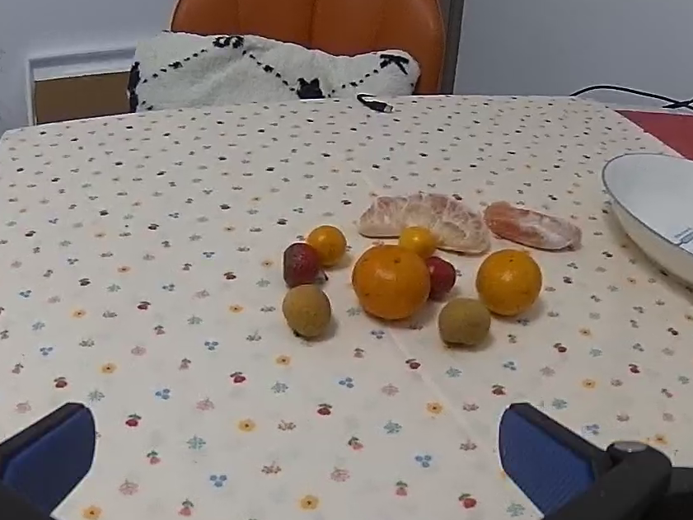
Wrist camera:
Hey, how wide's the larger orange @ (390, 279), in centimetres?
approx. 4.2 cm
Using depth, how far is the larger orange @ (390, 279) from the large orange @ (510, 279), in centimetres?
approx. 7.0 cm
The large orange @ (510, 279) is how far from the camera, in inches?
approx. 13.0 in
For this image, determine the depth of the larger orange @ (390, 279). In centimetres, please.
approx. 32.1 cm
